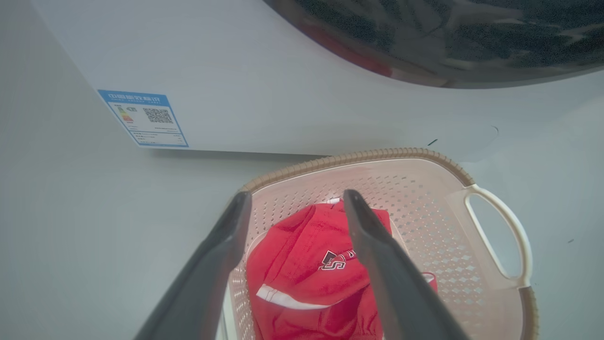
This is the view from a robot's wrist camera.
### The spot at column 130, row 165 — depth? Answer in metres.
0.333 metres.

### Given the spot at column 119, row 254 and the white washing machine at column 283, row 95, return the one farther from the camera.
The spot at column 119, row 254.

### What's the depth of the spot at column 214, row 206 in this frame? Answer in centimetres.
33.6 centimetres.

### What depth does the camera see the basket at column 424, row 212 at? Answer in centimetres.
31.4 centimetres.

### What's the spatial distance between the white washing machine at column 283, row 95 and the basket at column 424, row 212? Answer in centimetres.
24.1 centimetres.

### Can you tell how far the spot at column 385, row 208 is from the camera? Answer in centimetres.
36.0 centimetres.

